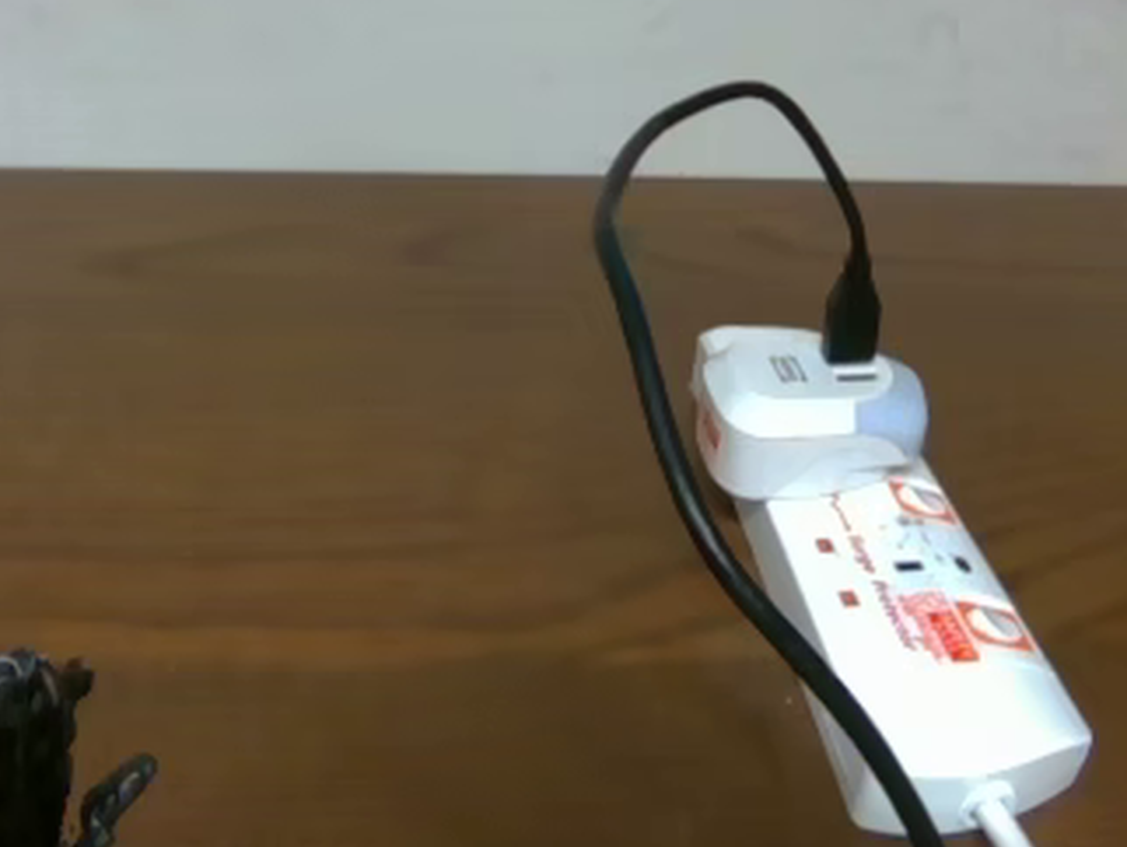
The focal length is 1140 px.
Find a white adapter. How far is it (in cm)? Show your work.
Position in the image: (883, 582)
Edges: (766, 331), (999, 806)
Size in pixels = sqrt((999 - 766)^2 + (806 - 331)^2) = 529 px
Actual size: about 15.6 cm
Depth = focal length * actual size / size in pixels = 1140 * 15.6 / 529 = 33.6 cm
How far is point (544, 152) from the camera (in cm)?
62.3
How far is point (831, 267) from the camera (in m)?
0.554
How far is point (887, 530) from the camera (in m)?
0.347
